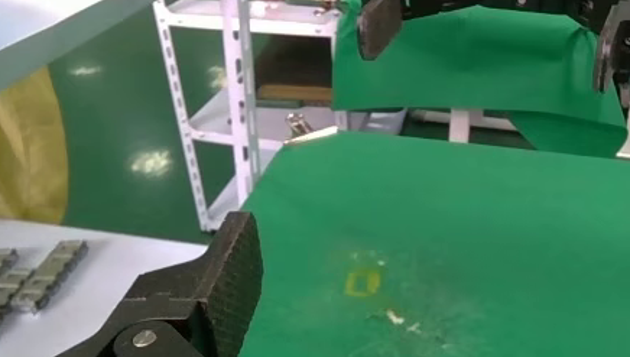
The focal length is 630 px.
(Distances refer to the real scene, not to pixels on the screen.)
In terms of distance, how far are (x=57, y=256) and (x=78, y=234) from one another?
55 millimetres

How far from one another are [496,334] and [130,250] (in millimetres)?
454

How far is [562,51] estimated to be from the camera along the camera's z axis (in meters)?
1.188

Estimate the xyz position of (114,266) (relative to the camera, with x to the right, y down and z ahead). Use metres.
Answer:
(-0.223, 0.101, 0.757)

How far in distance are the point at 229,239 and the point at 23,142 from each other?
0.771m

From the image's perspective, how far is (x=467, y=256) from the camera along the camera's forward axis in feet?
1.952

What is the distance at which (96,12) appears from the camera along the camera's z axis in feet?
1.404

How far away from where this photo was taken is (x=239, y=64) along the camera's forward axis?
2.224 feet

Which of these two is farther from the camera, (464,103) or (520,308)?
(464,103)

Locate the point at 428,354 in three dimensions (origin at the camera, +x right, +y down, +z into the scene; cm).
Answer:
(9.2, 14.2, 49.7)

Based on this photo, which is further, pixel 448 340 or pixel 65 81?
pixel 65 81

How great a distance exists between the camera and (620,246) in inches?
23.45

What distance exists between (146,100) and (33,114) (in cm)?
167.3

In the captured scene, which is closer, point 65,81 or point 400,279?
point 400,279

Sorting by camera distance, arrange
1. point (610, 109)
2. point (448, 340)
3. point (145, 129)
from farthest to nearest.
point (145, 129) → point (610, 109) → point (448, 340)

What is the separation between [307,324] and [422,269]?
0.406 feet

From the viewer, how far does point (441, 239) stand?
0.618 meters

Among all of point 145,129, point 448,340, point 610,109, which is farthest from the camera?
point 145,129

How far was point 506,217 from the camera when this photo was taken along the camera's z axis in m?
0.642

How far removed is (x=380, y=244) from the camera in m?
0.614

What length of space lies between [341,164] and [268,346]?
279 mm

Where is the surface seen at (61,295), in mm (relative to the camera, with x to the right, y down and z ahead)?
(-267, 126, 719)

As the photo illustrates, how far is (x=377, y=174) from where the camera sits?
71.8 cm
